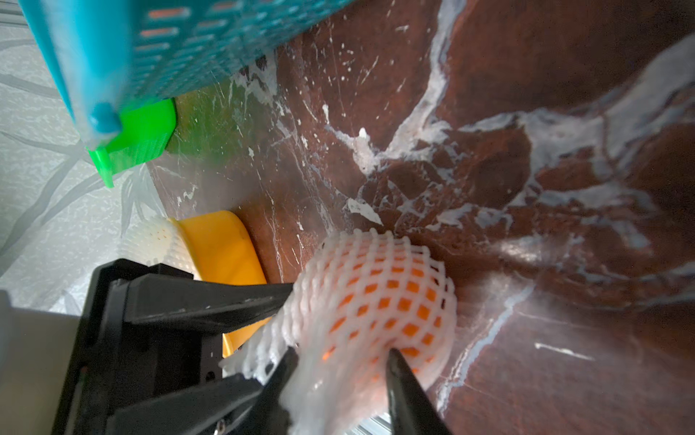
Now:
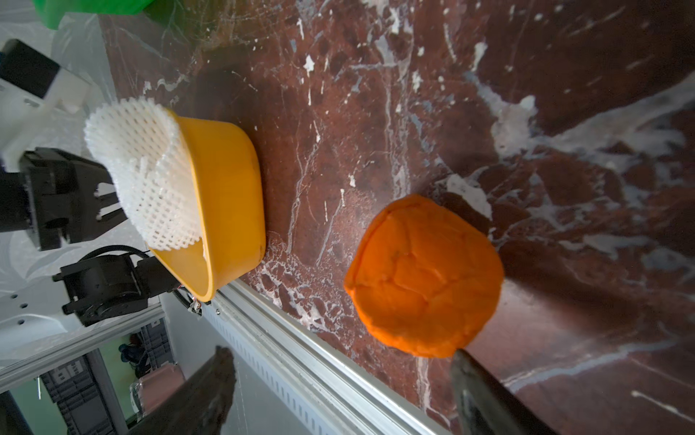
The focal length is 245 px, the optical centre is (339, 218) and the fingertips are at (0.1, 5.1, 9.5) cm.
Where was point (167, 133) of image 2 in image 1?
[169, 236]
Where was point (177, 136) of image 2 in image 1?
[176, 235]
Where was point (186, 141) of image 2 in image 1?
[182, 237]
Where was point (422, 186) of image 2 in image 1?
[337, 215]
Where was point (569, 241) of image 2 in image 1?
[431, 224]
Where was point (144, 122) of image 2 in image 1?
[157, 233]
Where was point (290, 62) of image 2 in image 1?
[241, 155]
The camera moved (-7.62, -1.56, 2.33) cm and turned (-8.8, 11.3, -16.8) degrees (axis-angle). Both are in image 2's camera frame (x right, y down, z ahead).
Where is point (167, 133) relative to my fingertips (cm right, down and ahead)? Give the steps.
Same point in image 1: (169, 236)
Lens distortion: small
Corrected for the turn = (169, 236) rotated by (8.8, -11.3, 16.8) degrees = (90, 130)
Parallax in x = 90 - 167 = -77 px
Pixels from centre = 90 - 339 = -249 px
Depth = (focal length · move right - pixels from centre · move ahead) / parallax = (245 · (-7.62) - (-249) · 2.33) / (-77) = (-1866.9 - (-580.17)) / (-77) = -1286.73 / (-77) = 16.7 cm
Right of the camera ≈ -11.7 cm
Down from the camera ≈ -5.4 cm
Offset = (right, down, depth) - fingertips = (-11.7, -5.4, 16.7) - (0.1, 5.1, 9.5) = (-11.8, -10.5, 7.2) cm
Between the fingers? no
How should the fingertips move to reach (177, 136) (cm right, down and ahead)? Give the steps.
Same point in image 1: (176, 235)
Lens distortion: small
Corrected for the turn = (176, 235) rotated by (8.8, -11.3, 16.8) degrees = (100, 132)
Parallax in x = 100 - 177 = -77 px
Pixels from centre = 100 - 339 = -239 px
Depth = (focal length · move right - pixels from centre · move ahead) / parallax = (245 · (-7.62) - (-239) · 2.33) / (-77) = (-1866.9 - (-556.87)) / (-77) = -1310.03 / (-77) = 17.0 cm
Right of the camera ≈ -11.3 cm
Down from the camera ≈ -5.3 cm
Offset = (right, down, depth) - fingertips = (-11.3, -5.3, 17.0) - (0.1, 5.1, 9.5) = (-11.4, -10.4, 7.5) cm
Between the fingers? no
